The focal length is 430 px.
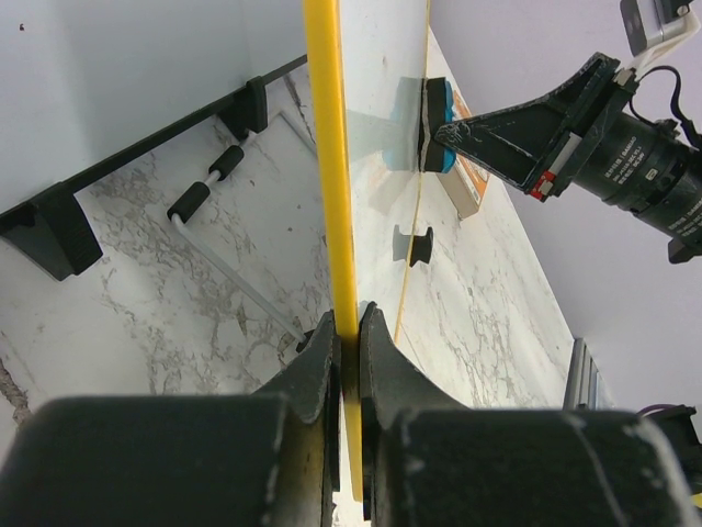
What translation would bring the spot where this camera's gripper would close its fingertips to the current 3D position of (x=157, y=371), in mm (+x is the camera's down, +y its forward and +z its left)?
(27, 36, 85)

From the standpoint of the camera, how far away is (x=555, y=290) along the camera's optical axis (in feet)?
2.736

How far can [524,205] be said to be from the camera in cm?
81.4

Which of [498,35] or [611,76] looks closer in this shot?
[611,76]

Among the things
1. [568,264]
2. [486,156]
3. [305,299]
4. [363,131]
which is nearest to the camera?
[363,131]

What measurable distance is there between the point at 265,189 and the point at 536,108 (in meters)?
0.202

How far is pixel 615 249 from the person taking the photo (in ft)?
2.503

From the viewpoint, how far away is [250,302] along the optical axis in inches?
9.36

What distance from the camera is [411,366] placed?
0.094 metres

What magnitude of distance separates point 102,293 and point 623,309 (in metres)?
0.860

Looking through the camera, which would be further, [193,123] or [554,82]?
[554,82]

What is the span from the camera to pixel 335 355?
0.339 feet

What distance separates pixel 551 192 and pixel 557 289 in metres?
0.594

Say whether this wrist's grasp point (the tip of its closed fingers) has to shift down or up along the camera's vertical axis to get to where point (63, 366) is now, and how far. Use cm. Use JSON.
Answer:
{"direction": "down", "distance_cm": 1.9}

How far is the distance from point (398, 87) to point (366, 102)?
8.4cm

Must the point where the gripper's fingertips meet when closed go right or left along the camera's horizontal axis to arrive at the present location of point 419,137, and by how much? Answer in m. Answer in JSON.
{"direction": "right", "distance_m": 0.050}

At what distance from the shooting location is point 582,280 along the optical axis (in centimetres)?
80.5

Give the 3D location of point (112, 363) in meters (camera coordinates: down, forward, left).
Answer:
(0.040, 0.172, 0.099)

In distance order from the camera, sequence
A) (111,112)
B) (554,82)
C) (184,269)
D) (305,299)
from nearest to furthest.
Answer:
(111,112) < (184,269) < (305,299) < (554,82)

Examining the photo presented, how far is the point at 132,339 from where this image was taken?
18.1 cm

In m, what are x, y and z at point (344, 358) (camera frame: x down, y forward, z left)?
(0.021, 0.099, 0.003)

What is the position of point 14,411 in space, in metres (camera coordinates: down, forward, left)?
(0.049, 0.143, 0.115)

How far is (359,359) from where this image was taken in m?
0.099

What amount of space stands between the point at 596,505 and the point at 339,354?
3.13 inches

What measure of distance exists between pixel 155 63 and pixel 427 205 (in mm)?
326

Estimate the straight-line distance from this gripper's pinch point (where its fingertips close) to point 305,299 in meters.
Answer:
0.127

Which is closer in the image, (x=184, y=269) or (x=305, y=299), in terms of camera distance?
(x=184, y=269)
